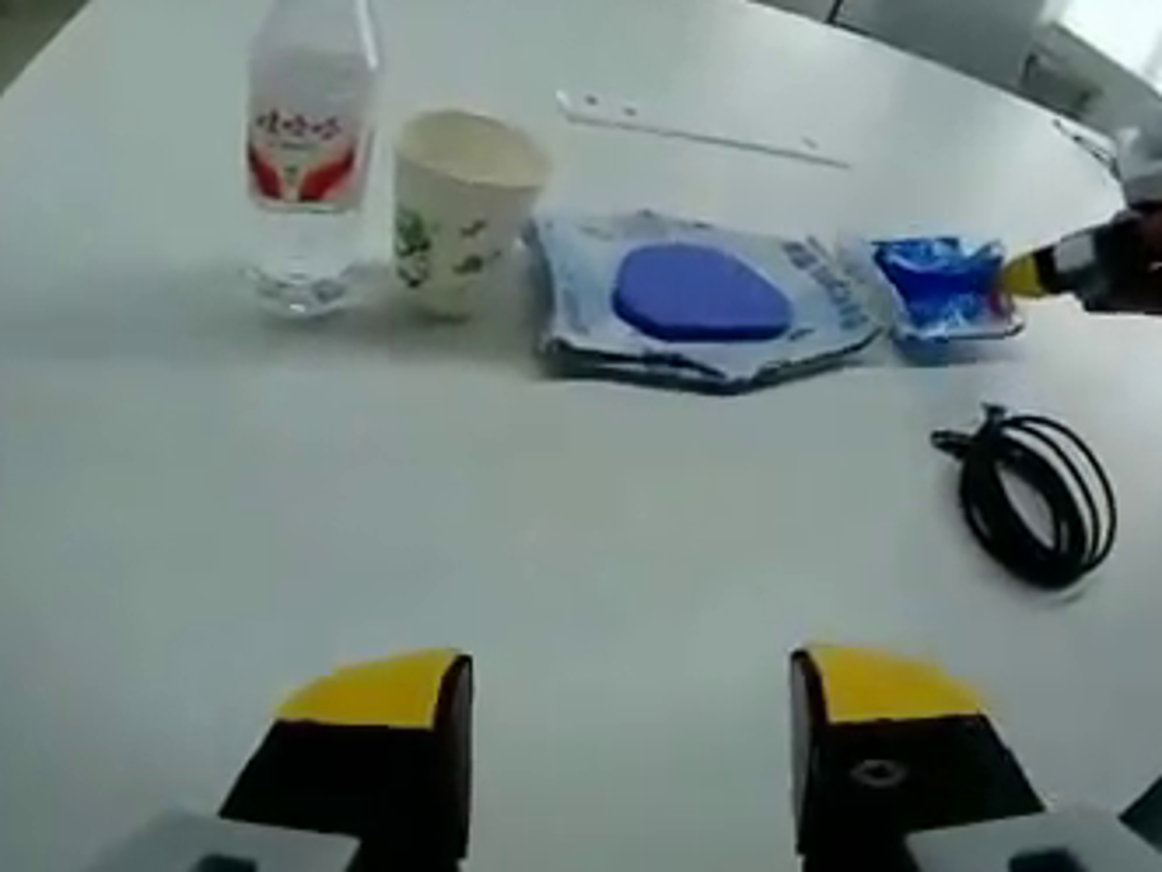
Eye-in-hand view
<question>I'd like to know the distance between the blue disc at (x=677, y=288) and the paper cup at (x=467, y=225).</question>
<answer>13.5 cm</answer>
<question>Given the blue disc and the paper cup, return the one closer to the camera.</question>
<answer>the paper cup</answer>
<question>the paper cup how wide</question>
<answer>5.7 cm</answer>
<question>What's the end-to-end length of the paper cup?</question>
<answer>8.9 cm</answer>
